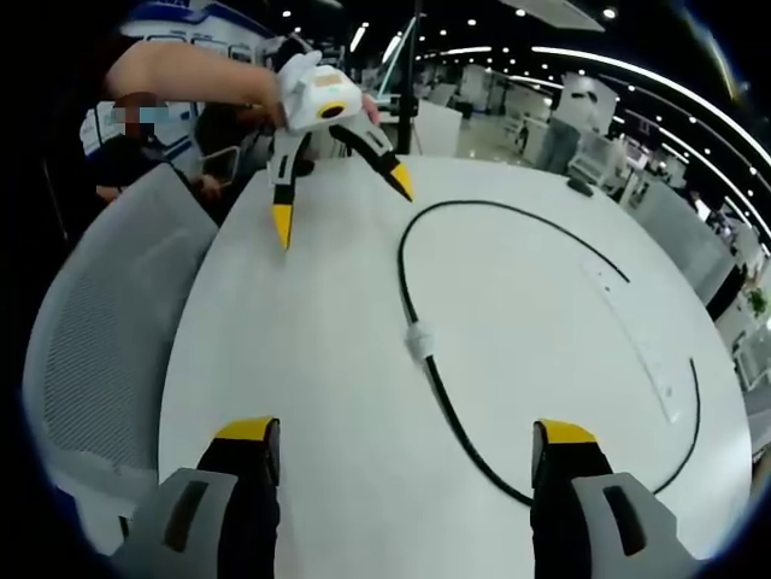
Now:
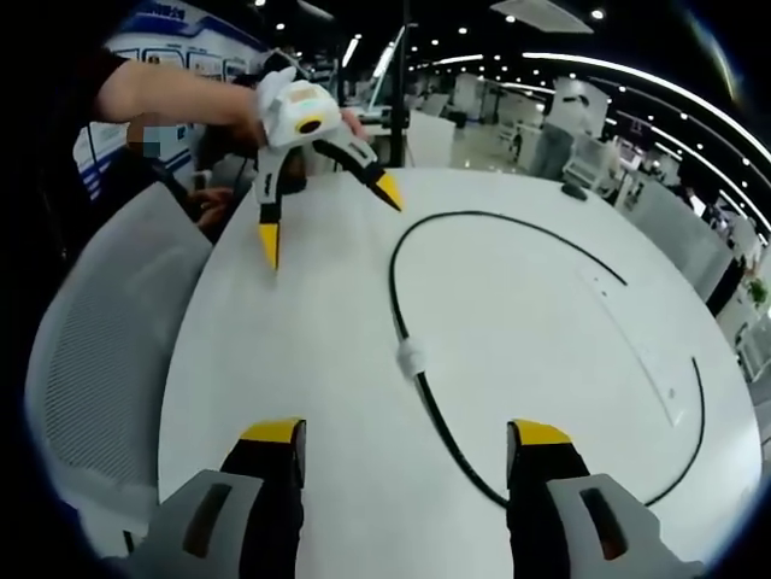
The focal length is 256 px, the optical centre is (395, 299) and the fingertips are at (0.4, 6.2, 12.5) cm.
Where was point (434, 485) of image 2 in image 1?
[442, 474]
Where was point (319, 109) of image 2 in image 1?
[343, 94]
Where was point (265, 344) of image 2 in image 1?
[273, 327]
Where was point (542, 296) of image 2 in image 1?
[548, 287]
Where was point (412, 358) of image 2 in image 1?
[421, 341]
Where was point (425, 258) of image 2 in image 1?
[435, 244]
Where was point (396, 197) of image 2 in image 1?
[407, 184]
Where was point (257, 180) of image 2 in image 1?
[272, 161]
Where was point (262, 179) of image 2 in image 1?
[277, 160]
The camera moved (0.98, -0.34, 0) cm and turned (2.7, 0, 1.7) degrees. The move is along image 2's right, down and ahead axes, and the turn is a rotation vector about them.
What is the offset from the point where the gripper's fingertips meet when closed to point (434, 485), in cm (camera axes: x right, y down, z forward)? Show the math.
Same point in image 1: (442, 474)
Lens distortion: too large to triangulate
Depth by eye: about 15.3 cm
Right of the camera: about 2.9 cm
Down from the camera: about 13.9 cm
Offset = (right, down, depth) - fingertips = (2.9, 13.9, 15.3) - (0.4, 6.2, 12.5) = (2.5, 7.7, 2.8) cm
Would closing now pinch that exact spot? no
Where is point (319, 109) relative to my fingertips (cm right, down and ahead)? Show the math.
Same point in image 1: (343, 94)
Lens distortion: too large to triangulate
Depth by eye: about 17.4 cm
Right of the camera: about -6.8 cm
Down from the camera: about -17.0 cm
Offset = (right, down, depth) - fingertips = (-6.8, -17.0, 17.4) - (0.4, 6.2, 12.5) = (-7.2, -23.2, 4.9) cm
Would closing now pinch that exact spot? no
